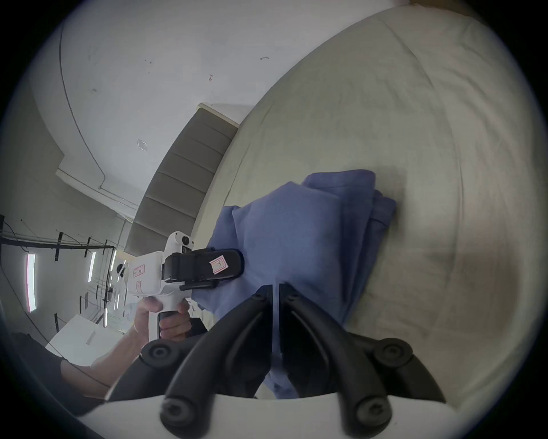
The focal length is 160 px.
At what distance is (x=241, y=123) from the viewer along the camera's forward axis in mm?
1067

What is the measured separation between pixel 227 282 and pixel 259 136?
1.368 feet

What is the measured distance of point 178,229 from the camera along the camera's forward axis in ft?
2.645

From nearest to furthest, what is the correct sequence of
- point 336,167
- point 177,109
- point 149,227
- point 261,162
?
1. point 336,167
2. point 261,162
3. point 149,227
4. point 177,109

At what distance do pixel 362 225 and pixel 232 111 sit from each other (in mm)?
1319

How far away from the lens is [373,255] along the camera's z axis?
0.318 ft

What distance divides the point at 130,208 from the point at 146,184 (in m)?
1.573

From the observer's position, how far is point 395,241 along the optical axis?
88 millimetres

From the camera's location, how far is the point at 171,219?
791 mm

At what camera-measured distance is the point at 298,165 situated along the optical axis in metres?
0.214

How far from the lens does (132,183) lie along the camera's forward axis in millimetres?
2690

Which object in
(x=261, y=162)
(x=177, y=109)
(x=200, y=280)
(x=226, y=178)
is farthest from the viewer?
(x=177, y=109)

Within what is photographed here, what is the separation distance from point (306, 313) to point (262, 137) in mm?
445

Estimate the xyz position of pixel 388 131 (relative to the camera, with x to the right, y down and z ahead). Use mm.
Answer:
(109, -84, 114)

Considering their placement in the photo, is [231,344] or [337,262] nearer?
[231,344]

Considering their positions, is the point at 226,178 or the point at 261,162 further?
the point at 226,178

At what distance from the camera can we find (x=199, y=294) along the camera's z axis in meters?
0.202

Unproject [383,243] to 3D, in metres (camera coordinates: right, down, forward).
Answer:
(0.076, 0.016, 0.095)

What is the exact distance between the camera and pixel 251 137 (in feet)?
1.716

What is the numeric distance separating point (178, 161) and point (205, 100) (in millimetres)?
574

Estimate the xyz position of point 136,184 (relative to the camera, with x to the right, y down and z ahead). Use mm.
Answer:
(-3081, -794, 2705)

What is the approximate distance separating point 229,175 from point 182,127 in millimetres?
1251
